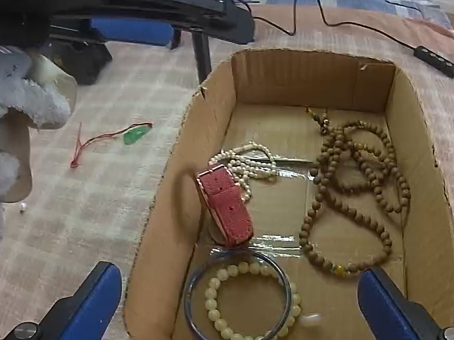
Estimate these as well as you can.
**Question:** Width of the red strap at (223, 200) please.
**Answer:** 0.021 m

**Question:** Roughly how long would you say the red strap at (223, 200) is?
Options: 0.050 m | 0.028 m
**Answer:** 0.050 m

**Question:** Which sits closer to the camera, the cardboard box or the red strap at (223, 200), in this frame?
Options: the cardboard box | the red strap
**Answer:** the red strap

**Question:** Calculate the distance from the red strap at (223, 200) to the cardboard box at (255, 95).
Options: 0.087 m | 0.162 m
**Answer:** 0.162 m

